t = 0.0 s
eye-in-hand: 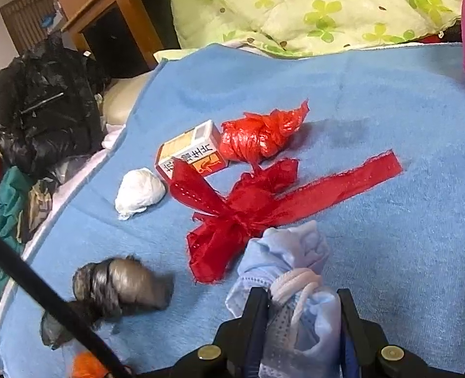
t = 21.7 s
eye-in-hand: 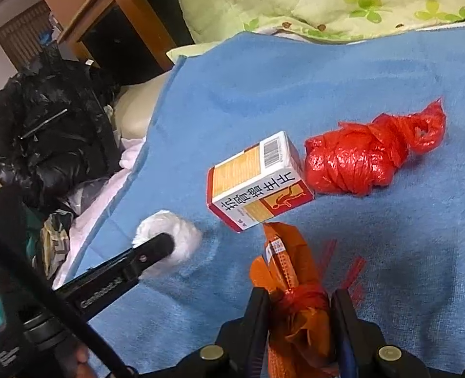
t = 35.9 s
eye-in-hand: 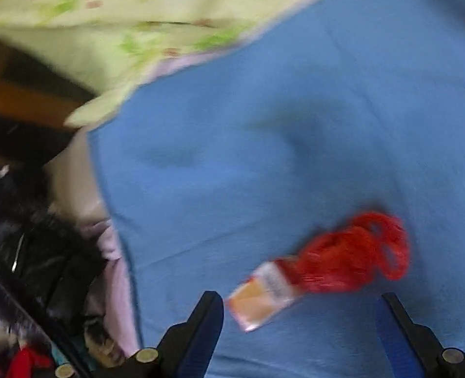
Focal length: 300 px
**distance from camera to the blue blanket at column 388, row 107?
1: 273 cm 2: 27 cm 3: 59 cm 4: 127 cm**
2

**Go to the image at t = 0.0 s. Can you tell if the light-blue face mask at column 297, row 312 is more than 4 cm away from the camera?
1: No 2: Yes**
2

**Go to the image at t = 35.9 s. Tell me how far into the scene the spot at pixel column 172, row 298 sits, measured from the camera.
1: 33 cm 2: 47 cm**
2

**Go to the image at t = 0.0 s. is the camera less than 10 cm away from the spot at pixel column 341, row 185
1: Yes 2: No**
2

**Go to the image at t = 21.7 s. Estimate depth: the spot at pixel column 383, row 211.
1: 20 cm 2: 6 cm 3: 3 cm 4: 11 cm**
1

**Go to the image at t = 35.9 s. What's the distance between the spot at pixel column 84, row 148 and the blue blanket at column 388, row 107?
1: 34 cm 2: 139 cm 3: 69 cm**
3

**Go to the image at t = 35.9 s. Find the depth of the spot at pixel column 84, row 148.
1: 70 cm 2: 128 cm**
1

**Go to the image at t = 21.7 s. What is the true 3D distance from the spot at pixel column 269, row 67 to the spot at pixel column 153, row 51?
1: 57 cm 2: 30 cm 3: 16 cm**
1

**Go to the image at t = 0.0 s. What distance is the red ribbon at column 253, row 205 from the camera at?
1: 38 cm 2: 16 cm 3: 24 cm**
3

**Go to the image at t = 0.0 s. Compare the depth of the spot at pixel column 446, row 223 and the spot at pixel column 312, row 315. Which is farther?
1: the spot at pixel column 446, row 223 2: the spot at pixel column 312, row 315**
1

